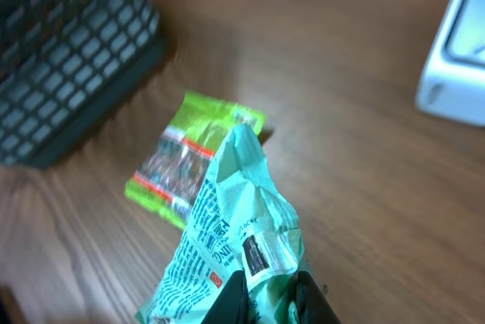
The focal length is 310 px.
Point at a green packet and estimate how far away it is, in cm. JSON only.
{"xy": [164, 184], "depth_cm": 39.7}
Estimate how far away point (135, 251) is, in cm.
40.0
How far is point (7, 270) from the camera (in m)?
0.445
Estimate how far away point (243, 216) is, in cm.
9.9
